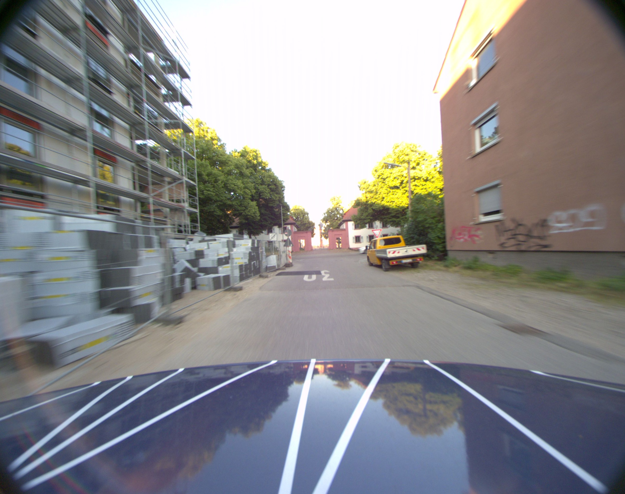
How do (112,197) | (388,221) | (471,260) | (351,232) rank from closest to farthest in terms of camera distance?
(471,260)
(112,197)
(388,221)
(351,232)

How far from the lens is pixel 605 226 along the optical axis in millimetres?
5023

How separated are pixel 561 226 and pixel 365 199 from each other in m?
29.0

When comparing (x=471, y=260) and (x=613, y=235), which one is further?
(x=471, y=260)

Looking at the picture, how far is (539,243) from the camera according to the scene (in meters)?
6.54

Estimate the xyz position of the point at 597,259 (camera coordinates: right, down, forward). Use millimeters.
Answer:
(6804, 248, 5268)

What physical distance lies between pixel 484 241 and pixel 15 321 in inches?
502

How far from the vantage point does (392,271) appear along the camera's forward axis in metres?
12.9

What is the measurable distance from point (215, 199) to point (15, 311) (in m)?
22.2

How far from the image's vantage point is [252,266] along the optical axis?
1142 centimetres

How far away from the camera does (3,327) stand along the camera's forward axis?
330 cm

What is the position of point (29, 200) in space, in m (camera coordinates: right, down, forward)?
(-10.00, -1.70, 7.72)

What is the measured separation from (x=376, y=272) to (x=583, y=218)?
26.8 feet

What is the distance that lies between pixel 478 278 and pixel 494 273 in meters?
0.50

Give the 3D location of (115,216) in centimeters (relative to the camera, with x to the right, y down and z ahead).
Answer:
(-995, -167, 1102)

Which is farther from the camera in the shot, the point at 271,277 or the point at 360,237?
the point at 360,237

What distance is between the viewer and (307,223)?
209 feet

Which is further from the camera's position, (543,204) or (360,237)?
(360,237)

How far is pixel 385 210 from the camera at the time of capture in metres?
35.9

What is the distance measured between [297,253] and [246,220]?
13.2 m

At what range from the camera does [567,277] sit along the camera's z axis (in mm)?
5894

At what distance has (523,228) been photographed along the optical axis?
7001 millimetres

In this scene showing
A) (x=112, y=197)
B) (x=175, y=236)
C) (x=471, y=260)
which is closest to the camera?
(x=471, y=260)
